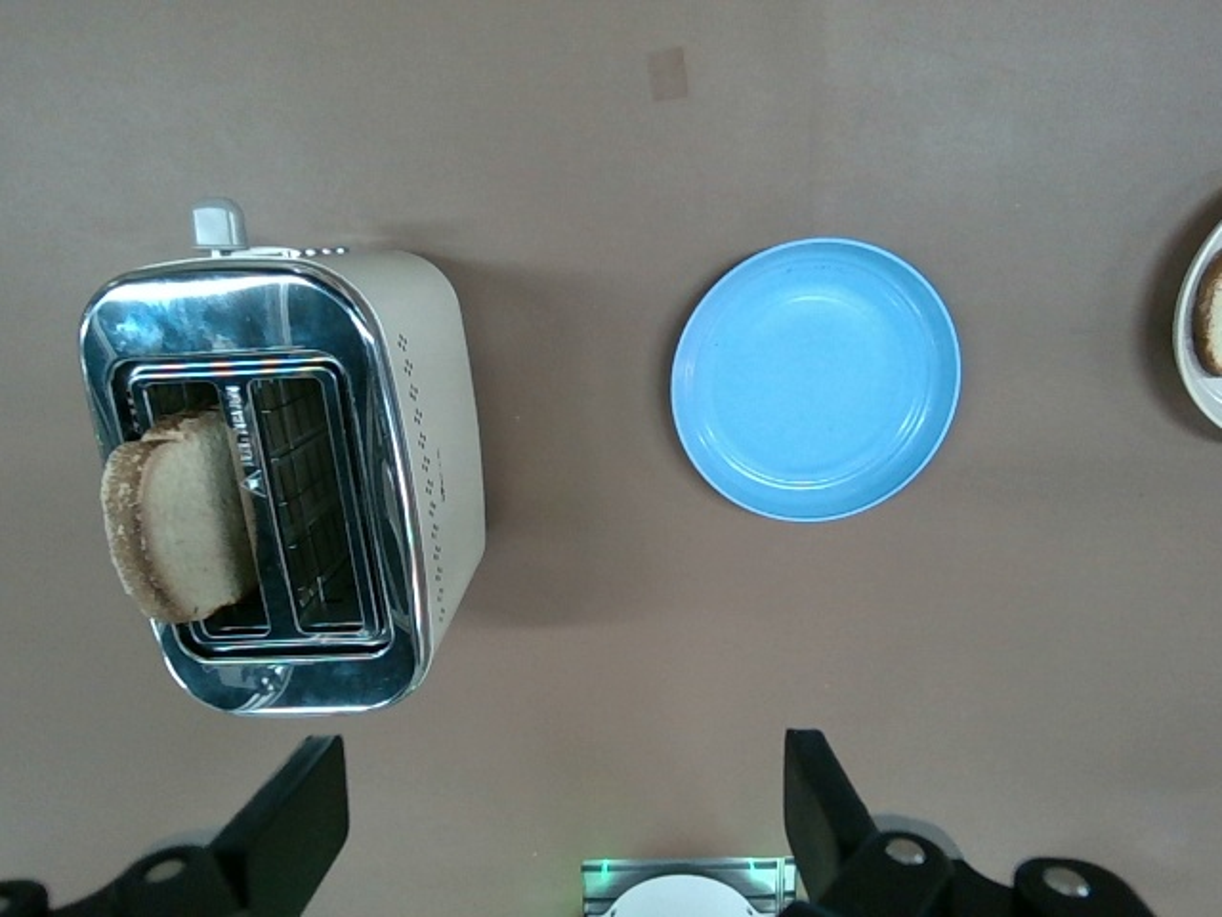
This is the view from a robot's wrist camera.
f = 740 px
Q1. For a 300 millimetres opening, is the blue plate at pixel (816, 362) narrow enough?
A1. yes

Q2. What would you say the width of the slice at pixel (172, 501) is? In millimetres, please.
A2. 63 millimetres or so.

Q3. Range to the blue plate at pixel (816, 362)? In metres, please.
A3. I'd say 0.521 metres.

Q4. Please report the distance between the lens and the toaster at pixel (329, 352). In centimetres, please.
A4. That's 34.8 centimetres.

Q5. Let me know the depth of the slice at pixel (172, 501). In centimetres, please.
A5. Its depth is about 34.7 centimetres.

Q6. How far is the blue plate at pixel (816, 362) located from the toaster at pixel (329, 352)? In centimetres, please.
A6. I get 32.7 centimetres.

